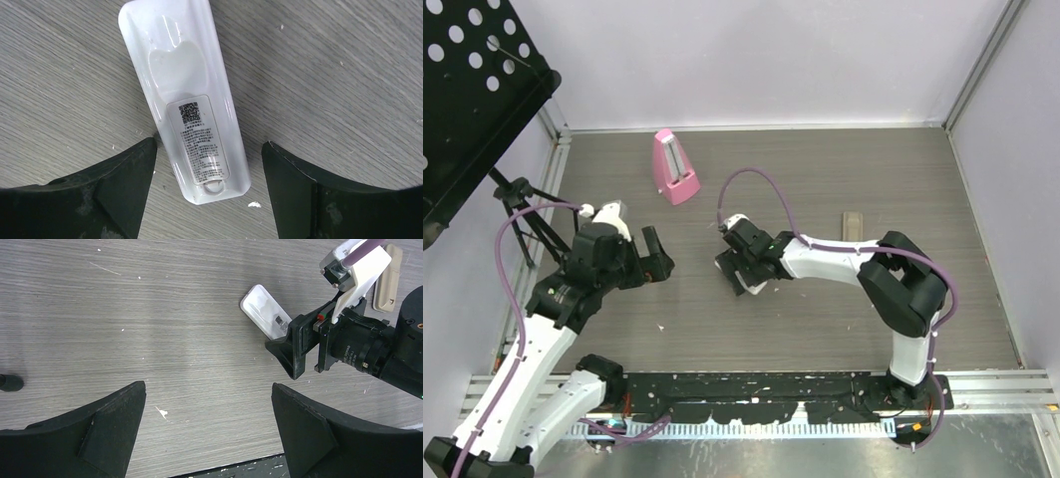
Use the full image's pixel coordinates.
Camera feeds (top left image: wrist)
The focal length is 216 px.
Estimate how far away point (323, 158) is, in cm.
15.7
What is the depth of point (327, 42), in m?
0.129
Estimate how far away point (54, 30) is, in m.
0.127
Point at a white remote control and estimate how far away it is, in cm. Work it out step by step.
Position in the image: (184, 89)
Edges: (149, 107), (229, 87)
Apparent size = sqrt((229 - 149)^2 + (107 - 87)^2) = 82 px
True size ≈ 4.7 cm
Distance from the camera = focal length * true size / apparent size = 216 * 4.7 / 82 = 12.4 cm
